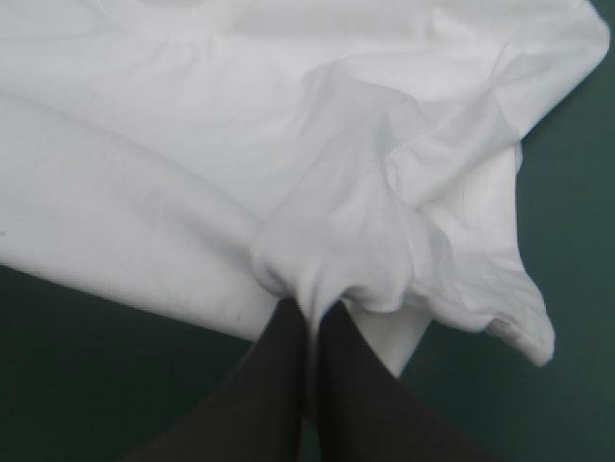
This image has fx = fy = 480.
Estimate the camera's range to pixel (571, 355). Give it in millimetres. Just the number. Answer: 242
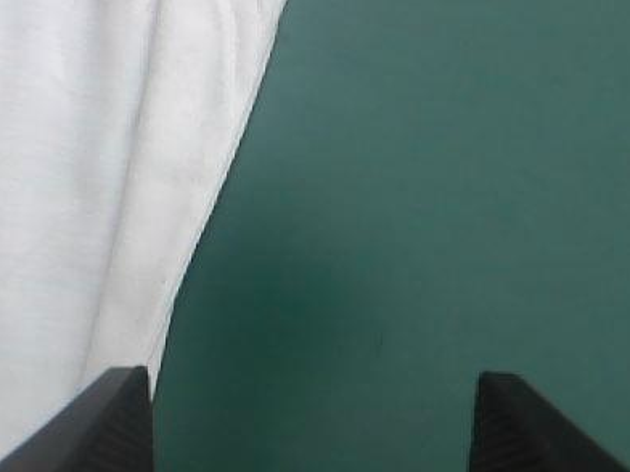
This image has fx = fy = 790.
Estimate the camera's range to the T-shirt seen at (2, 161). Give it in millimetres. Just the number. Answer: 247
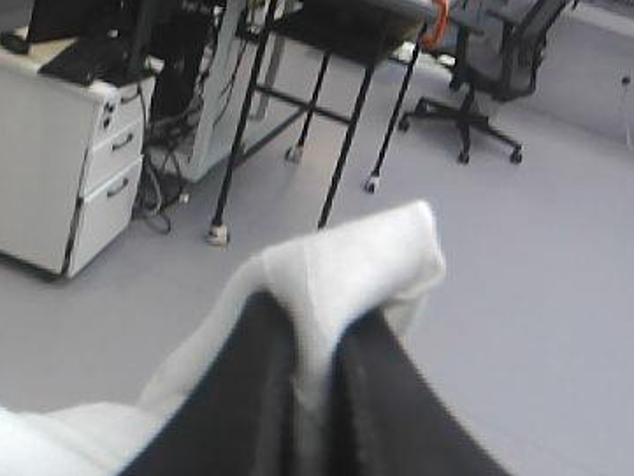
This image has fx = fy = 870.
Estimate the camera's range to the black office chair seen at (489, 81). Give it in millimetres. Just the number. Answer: 4579
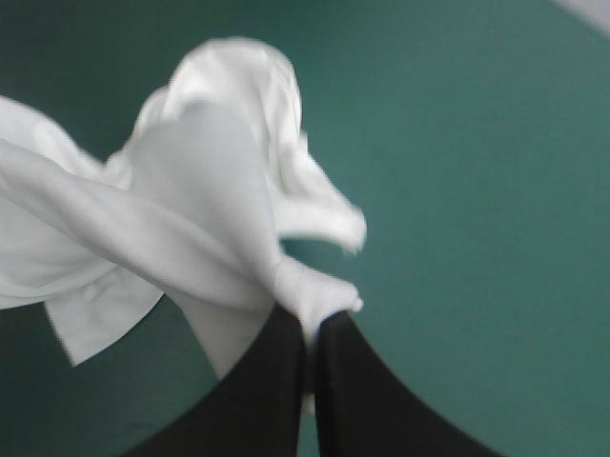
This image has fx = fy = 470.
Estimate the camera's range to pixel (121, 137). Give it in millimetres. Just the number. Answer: 406
